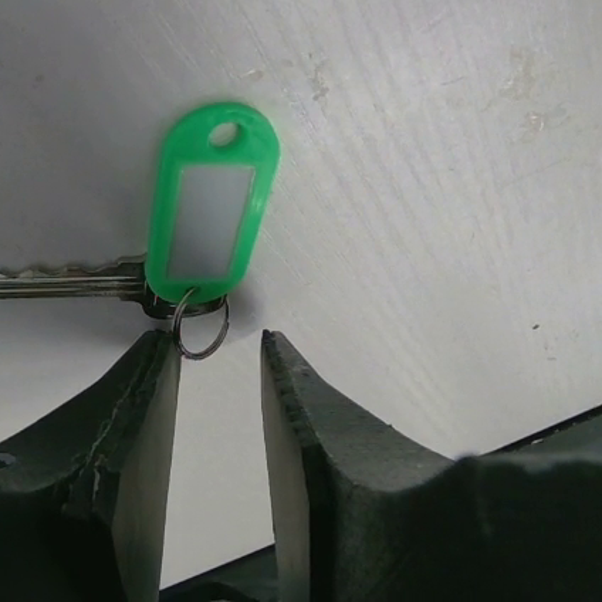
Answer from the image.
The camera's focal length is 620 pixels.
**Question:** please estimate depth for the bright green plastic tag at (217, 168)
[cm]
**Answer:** 11.3cm.

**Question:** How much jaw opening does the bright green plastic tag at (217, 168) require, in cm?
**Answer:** 2.2cm.

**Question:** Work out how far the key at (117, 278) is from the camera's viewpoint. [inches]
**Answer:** 5.1in.

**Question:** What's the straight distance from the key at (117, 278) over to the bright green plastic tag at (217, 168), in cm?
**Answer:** 3.4cm.

